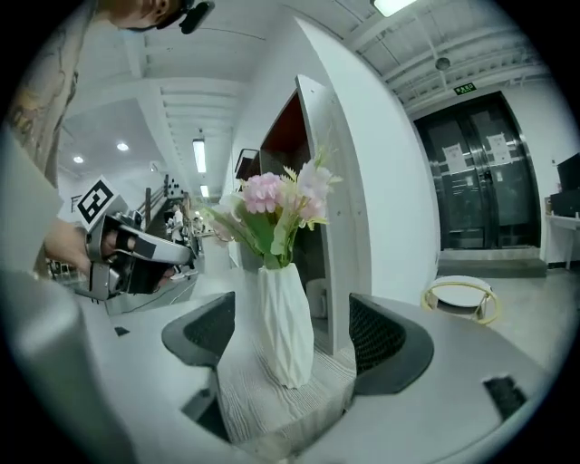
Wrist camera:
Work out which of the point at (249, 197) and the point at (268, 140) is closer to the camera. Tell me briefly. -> Pretty sure it's the point at (249, 197).
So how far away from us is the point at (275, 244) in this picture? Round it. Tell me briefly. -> Around 0.13 m.
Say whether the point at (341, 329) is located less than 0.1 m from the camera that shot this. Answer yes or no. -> no
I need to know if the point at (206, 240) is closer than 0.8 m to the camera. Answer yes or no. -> no
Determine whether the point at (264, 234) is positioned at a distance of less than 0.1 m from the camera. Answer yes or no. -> no
